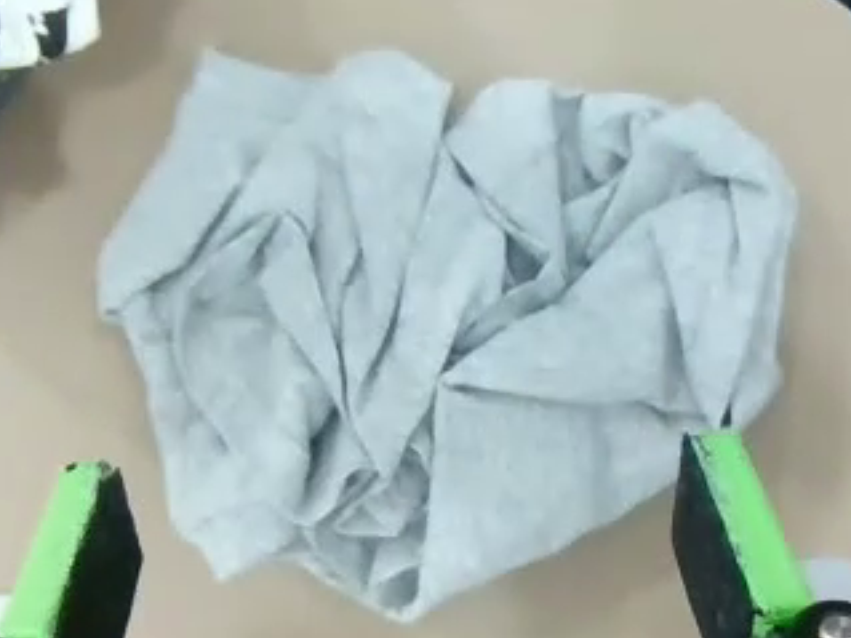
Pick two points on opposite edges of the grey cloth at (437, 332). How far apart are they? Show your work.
Real size: about 19.9 cm
Edges: (392, 614), (475, 100)
Size in pixels = sqrt((475 - 392)^2 + (614 - 100)^2) = 521 px
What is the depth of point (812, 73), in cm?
37.0
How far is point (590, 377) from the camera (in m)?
0.322
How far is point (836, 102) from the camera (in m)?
0.367
